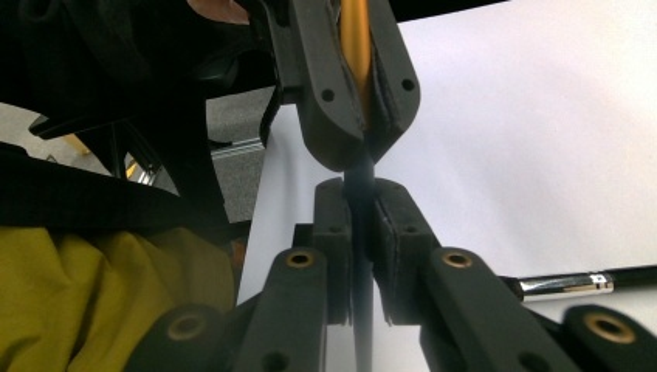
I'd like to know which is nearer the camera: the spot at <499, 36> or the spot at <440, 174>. spot at <440, 174>
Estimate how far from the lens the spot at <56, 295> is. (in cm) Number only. 25.2
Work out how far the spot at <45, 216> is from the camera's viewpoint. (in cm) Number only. 27.8
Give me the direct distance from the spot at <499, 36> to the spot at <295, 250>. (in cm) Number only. 42.0
